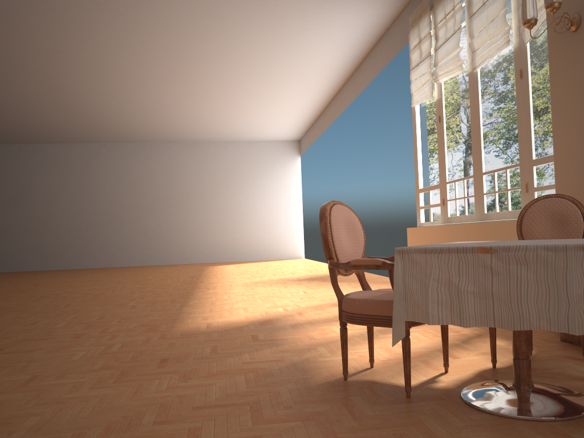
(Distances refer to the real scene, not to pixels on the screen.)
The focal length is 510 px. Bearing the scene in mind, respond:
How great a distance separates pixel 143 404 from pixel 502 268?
5.47 feet

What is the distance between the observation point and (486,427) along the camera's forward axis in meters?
1.89

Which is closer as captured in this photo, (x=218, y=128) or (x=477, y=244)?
(x=477, y=244)

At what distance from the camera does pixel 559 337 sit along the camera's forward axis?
3.37 metres

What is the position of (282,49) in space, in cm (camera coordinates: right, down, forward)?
(-16, -305, 880)

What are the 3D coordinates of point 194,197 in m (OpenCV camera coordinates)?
(-3.19, -0.92, 16.58)

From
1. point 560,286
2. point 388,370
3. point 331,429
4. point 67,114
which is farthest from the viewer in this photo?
point 67,114

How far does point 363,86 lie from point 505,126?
16.8 ft

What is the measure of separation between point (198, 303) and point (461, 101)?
148 inches

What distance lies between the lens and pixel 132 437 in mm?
1928

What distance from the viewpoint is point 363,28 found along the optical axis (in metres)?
8.04

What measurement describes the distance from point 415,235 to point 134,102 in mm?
7964

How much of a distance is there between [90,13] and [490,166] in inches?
228

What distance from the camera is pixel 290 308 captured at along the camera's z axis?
5.27 meters

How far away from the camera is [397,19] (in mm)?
7637

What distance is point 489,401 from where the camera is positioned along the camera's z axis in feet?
6.90

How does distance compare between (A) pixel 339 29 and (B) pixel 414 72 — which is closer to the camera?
(B) pixel 414 72

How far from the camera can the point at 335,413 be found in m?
2.11

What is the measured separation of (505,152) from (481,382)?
2.95 m

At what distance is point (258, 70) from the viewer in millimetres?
9826

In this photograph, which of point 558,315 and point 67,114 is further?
point 67,114

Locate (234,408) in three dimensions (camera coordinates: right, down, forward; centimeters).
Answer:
(-25, 80, 221)

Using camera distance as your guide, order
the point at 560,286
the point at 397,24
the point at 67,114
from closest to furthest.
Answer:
1. the point at 560,286
2. the point at 397,24
3. the point at 67,114
